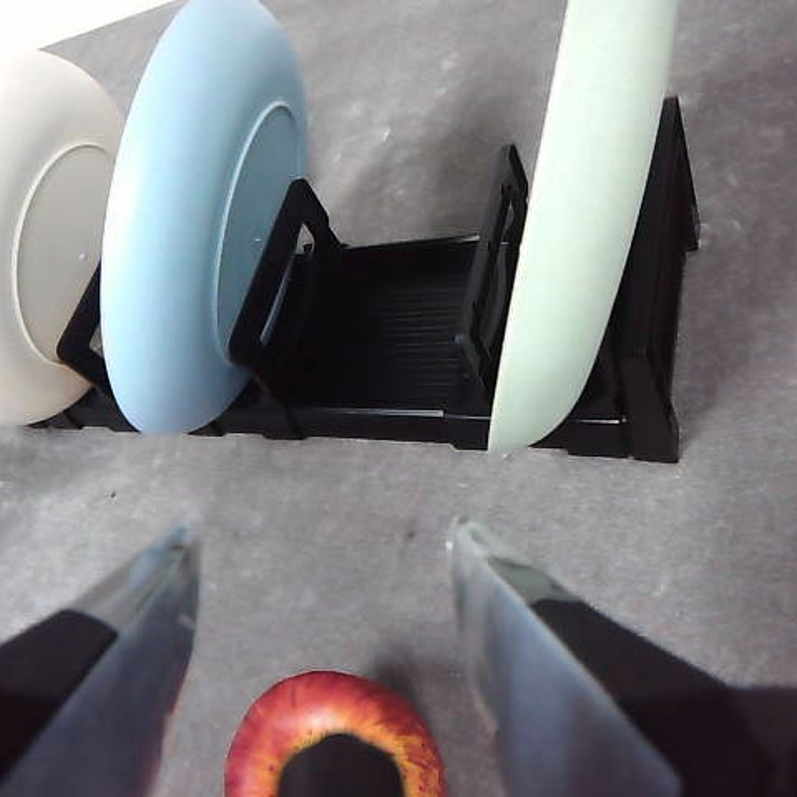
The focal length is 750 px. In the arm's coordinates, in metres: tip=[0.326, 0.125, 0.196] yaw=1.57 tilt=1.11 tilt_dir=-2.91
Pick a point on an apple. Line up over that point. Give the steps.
Apple: at (321, 734)
Where the gripper would land: (546, 771)
Offset right in the image ~ -0.060 m
Offset up in the image ~ 0.004 m
Image right, in the arm's axes = (cos(yaw), sin(yaw)) = (cos(1.57), sin(1.57)) = (0.001, 1.000)
Image up, in the arm's axes = (-sin(yaw), cos(yaw)) = (-1.000, 0.001)
Move = offset right * image right + offset up * image up = -0.060 * (0.001, 1.000) + 0.004 * (-1.000, 0.001) = (-0.004, -0.060) m
New position = tip + move = (0.326, 0.125) + (-0.004, -0.060) = (0.322, 0.065) m
Length of the move = sqrt((-0.004)**2 + (-0.060)**2) = 0.060 m
Already lined up (within 0.02 m)? 0.060 >= 0.02, so no
